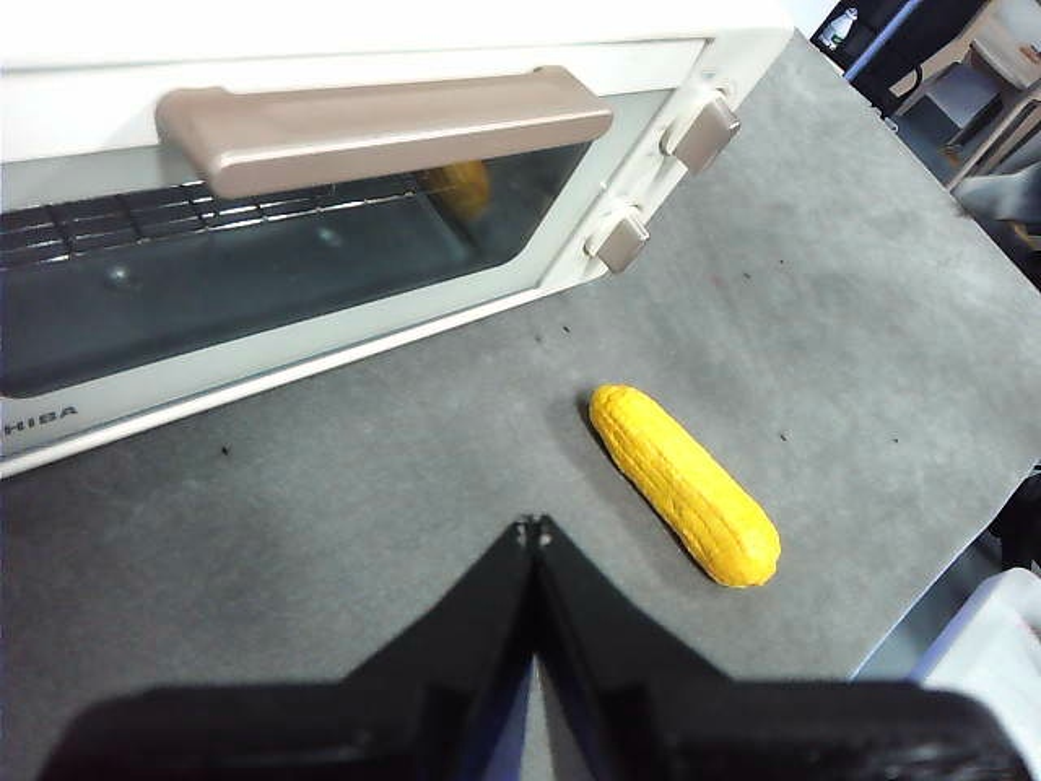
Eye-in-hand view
How wide does the hand have to open to take the corn? (Unit: cm) Round it. Answer in JSON. Answer: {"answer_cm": 4}
The corn length? (Unit: cm) Round it. Answer in JSON. Answer: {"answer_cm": 14}
Judging from the image, how far is the oven door near (277, 261) from the corn near (683, 482)? (Unit: cm) Round it. Answer in JSON. Answer: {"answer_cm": 23}
I want to know how far the corn is from the camera. (Unit: cm) Round it. Answer in JSON. Answer: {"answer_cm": 40}
